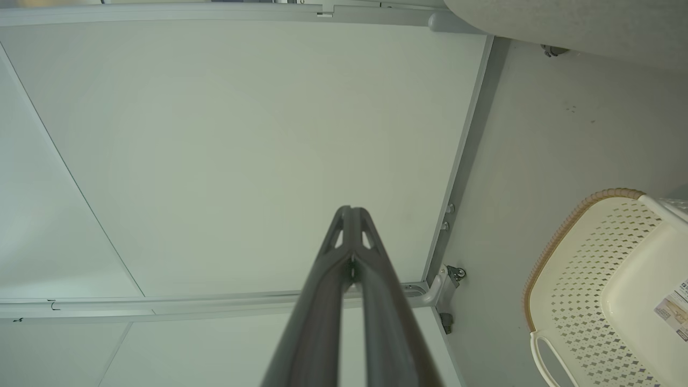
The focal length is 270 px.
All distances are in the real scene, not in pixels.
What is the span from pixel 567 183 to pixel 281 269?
3.022 ft

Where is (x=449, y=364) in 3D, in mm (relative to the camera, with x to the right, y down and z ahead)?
(346, 563, 852)

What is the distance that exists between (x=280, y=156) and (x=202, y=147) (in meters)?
0.219

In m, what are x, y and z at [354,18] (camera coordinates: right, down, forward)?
(0.026, -0.410, 0.615)

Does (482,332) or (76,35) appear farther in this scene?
(482,332)

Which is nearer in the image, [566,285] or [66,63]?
[566,285]

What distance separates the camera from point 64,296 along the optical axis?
1020mm

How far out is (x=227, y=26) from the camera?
60.2 cm

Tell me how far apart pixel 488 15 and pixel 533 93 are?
415 millimetres

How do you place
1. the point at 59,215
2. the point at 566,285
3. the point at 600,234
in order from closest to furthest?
the point at 600,234 → the point at 566,285 → the point at 59,215

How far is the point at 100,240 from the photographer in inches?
34.96

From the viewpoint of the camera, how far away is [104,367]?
843 mm

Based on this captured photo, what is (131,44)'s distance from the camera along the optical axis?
0.601 m

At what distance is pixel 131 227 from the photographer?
87.3cm

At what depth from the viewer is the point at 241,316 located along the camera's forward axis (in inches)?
39.60

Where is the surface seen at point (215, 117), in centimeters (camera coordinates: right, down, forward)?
(-34.4, -20.2, 70.7)

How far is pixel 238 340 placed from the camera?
931mm

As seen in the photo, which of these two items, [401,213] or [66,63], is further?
[401,213]

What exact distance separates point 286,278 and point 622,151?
3.386 ft

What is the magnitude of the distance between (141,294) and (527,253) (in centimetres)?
136.1

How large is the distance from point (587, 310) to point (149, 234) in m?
1.180

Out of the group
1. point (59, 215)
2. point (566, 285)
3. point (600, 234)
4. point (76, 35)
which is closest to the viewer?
point (600, 234)

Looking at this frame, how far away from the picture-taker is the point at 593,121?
0.469 m
